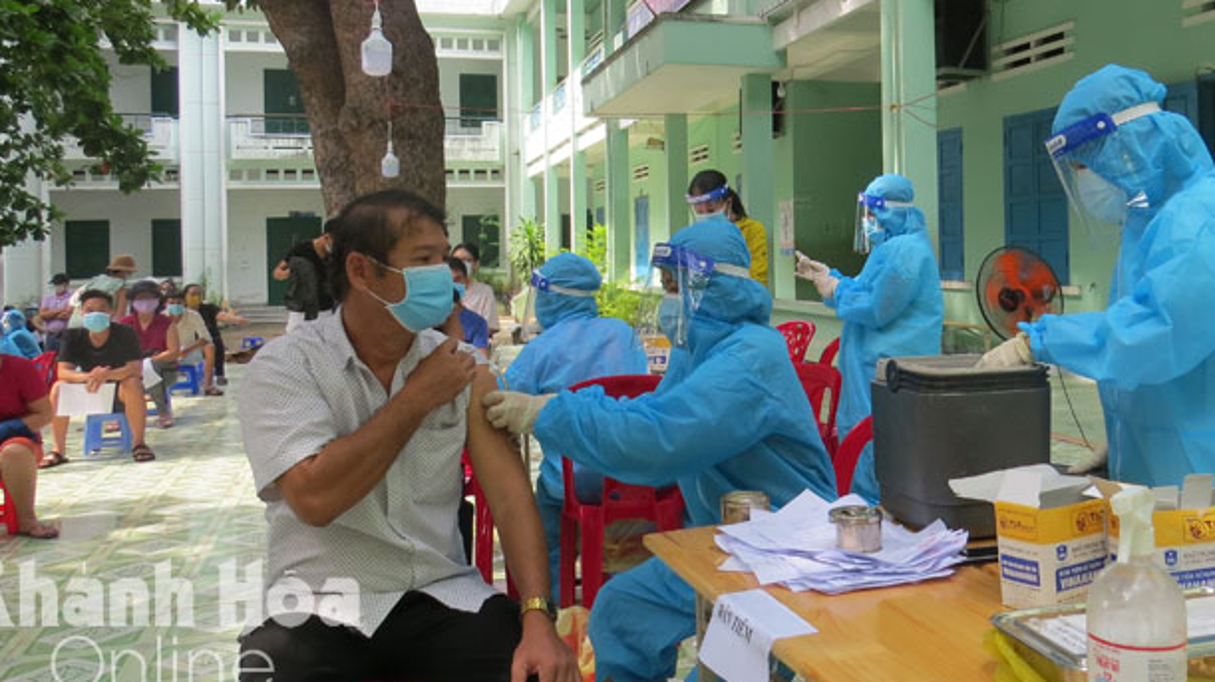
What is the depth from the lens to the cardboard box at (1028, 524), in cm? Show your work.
Edge pixels: (956, 495), (1103, 496)
Real size across the line of sight ≈ 20.5 cm
Size in the image = √((1103 - 956)² + (496 - 495)²) = 147 px
Focal length ≈ 950 px
Distance = focal length · real size / size in the image = 950 · 20.5 / 147 = 132.5 cm
